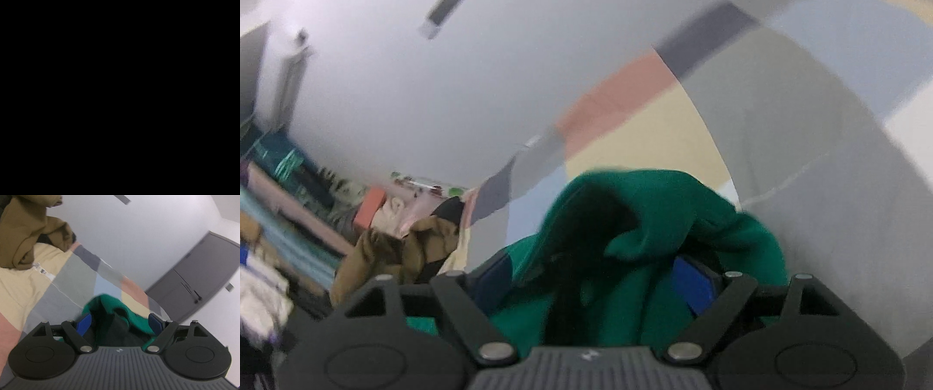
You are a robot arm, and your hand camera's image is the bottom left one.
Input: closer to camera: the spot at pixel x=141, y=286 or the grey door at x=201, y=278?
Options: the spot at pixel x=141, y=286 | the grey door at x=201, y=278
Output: the grey door at x=201, y=278
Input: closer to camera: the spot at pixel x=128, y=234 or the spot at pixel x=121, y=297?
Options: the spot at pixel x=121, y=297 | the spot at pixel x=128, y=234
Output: the spot at pixel x=121, y=297
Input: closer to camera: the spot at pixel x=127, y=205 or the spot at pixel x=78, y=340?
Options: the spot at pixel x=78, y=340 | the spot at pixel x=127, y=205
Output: the spot at pixel x=78, y=340
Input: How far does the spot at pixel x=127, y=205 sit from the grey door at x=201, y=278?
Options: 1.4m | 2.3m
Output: 1.4m
